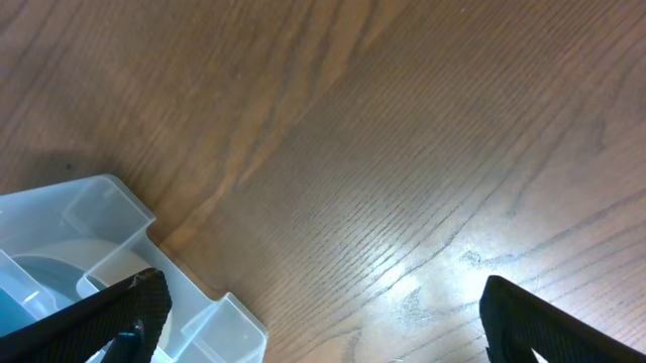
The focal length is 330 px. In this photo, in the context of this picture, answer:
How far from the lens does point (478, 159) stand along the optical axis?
254mm

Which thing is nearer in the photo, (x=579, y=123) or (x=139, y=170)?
(x=579, y=123)

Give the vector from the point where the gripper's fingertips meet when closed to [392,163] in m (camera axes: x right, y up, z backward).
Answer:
(0.059, 0.048, -0.171)

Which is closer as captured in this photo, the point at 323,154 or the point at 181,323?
the point at 323,154

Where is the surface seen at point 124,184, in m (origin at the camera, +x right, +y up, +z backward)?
(-0.188, -0.004, -0.313)

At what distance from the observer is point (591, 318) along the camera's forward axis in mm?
277

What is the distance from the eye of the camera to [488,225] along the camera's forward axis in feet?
0.878

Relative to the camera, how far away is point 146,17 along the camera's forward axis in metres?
0.264

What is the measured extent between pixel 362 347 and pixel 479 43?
0.289 m

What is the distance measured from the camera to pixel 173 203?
31.1cm

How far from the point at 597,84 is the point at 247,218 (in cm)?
29.0

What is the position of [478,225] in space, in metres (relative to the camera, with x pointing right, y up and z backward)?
(0.131, -0.037, -0.269)

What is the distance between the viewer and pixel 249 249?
31.3 centimetres

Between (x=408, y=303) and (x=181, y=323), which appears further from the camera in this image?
(x=181, y=323)

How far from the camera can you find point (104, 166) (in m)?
0.311

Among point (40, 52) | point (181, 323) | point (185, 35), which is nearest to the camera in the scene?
point (185, 35)

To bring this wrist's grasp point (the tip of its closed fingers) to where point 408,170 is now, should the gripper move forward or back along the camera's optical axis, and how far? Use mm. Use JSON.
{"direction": "forward", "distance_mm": 171}

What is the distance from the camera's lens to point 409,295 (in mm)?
300

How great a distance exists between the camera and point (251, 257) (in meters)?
0.315

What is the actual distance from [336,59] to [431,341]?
270 millimetres

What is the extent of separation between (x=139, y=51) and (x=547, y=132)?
1.083ft

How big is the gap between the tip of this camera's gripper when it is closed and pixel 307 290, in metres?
0.233

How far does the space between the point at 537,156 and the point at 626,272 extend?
0.124 m

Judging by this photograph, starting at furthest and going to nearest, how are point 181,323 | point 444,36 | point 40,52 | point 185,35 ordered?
point 181,323, point 40,52, point 185,35, point 444,36

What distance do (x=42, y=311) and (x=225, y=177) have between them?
15.2 cm

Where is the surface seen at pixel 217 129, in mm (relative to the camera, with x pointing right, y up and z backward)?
(-88, 44, -282)

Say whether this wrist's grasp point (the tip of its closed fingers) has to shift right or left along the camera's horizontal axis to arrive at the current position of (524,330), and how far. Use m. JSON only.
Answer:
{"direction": "right", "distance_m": 0.047}
